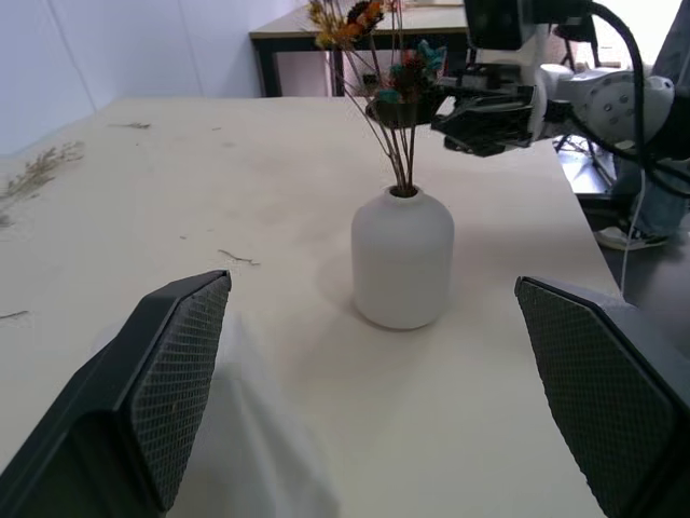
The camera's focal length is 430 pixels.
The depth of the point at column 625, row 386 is 65 mm.
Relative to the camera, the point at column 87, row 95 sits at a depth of 748 mm.
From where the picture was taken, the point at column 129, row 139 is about 680 mm away.
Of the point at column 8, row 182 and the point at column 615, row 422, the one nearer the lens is the point at column 615, row 422.
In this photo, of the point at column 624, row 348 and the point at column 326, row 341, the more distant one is the point at column 326, row 341.
